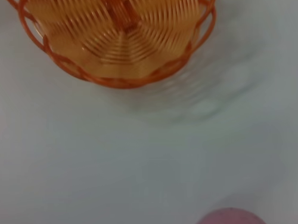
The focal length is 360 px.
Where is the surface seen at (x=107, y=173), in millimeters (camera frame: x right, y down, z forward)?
(-27, 40, 237)

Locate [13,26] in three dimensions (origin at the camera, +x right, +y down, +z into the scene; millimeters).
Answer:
(-98, -61, 264)

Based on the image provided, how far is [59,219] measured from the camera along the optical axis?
231 mm

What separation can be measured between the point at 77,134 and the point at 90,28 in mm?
74

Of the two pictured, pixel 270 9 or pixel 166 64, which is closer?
pixel 166 64

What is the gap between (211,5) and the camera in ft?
0.701

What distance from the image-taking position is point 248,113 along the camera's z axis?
0.795ft

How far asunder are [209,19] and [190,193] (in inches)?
4.84

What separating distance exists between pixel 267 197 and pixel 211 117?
0.200 ft

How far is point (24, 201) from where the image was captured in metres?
0.234

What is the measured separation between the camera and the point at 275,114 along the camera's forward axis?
24.1 centimetres

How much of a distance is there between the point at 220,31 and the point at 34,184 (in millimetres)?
164

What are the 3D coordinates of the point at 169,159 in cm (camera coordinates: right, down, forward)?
(1.3, 3.1, 23.7)

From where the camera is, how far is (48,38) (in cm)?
22.4

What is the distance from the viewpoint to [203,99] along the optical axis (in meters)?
0.246

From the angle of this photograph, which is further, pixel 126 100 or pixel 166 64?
pixel 126 100

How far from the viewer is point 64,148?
0.242 m

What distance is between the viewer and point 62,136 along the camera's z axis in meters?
0.243

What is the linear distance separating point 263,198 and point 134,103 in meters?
0.103

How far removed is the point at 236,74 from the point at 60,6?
0.130m
